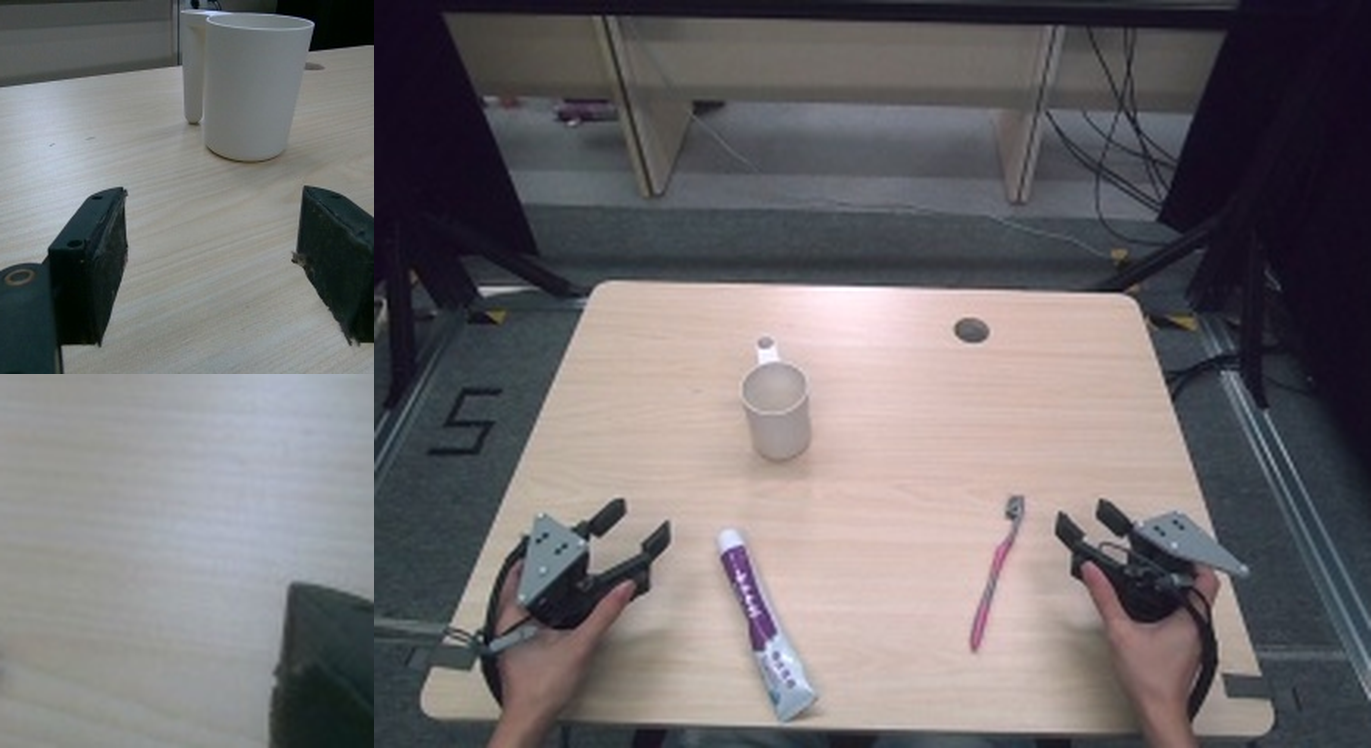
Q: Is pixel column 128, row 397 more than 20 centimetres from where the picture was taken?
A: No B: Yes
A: B
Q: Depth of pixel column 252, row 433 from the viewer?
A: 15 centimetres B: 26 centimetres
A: B
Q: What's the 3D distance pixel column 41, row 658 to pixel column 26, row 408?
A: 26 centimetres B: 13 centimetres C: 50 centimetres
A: B
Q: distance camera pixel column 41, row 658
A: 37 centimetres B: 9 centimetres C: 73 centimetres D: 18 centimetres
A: D
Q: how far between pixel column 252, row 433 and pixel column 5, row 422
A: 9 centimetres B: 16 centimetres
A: A
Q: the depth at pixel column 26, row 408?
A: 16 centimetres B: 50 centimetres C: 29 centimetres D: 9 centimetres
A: C
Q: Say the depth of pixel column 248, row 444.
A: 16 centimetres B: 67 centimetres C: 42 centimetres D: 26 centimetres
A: D
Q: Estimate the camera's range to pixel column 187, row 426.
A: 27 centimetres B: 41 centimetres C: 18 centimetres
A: A
